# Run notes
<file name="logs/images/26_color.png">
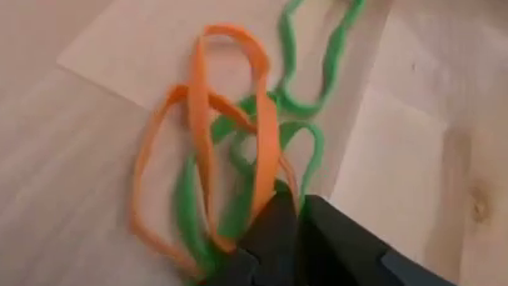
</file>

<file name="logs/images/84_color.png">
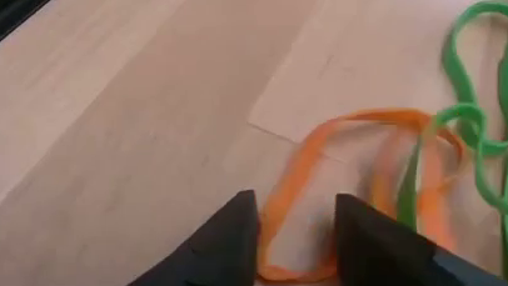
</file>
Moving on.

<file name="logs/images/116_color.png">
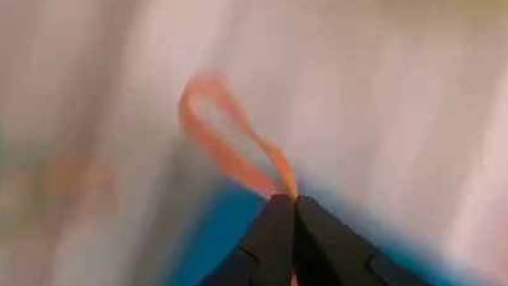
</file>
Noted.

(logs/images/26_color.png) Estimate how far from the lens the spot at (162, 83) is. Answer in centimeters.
About 12.8 cm.
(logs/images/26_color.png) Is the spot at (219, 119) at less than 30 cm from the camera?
Yes.
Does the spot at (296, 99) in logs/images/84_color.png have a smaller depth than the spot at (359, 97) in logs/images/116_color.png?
Yes.
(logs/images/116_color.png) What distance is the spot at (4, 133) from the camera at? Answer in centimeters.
About 19.8 cm.
